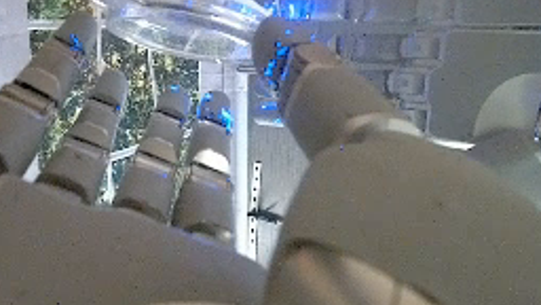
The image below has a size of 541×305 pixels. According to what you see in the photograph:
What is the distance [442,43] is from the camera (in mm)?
295

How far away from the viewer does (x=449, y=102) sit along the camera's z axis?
0.978ft

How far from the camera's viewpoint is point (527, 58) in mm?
281

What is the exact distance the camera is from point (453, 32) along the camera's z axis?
0.29 m

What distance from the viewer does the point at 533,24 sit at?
10.97 inches

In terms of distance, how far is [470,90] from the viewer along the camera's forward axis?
0.29 m

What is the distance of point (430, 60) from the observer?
298mm

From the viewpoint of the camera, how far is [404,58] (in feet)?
0.99
